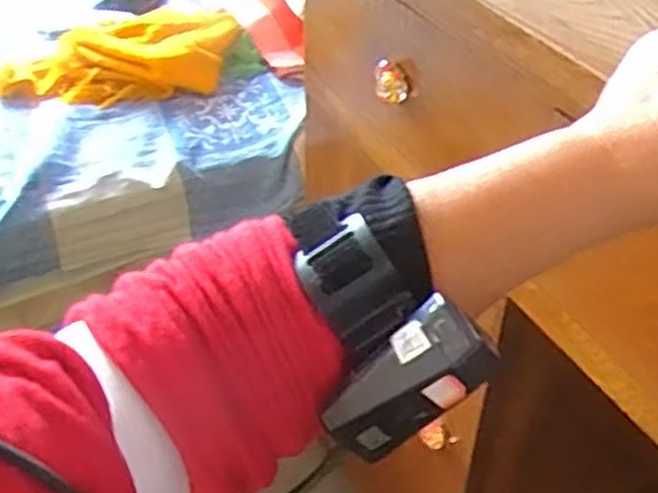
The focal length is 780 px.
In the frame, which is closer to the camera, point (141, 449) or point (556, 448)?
point (141, 449)

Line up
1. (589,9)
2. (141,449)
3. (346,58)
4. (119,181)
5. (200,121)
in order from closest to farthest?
(141,449)
(589,9)
(346,58)
(119,181)
(200,121)

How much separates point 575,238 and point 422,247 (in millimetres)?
65

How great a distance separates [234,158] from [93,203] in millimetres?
173

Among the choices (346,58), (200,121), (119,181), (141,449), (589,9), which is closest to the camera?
(141,449)

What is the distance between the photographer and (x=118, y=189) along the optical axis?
0.831 meters

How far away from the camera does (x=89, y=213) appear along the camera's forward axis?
81.0cm

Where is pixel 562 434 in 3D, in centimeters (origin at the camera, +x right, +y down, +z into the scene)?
(28.3, 22.8, 95.1)

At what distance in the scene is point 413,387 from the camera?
11.40 inches

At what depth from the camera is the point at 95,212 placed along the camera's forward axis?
0.812 m

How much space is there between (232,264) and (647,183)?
170 mm

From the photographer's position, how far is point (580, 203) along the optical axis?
31.8 cm

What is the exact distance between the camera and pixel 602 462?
94.0cm

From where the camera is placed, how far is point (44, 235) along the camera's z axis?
0.795 meters

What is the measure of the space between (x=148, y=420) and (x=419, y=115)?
1.686ft

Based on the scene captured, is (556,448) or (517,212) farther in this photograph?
(556,448)

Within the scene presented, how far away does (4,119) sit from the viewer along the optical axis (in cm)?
96.0

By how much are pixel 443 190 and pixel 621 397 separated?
22.5cm

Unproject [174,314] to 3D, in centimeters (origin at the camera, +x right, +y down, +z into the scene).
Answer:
(-6.1, 2.7, 31.2)

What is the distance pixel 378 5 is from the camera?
24.37 inches

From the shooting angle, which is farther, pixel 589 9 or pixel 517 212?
pixel 589 9

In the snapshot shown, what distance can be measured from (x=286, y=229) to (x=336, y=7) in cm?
41.2

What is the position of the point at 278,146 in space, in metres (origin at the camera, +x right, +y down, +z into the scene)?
(-0.059, -0.116, 0.911)
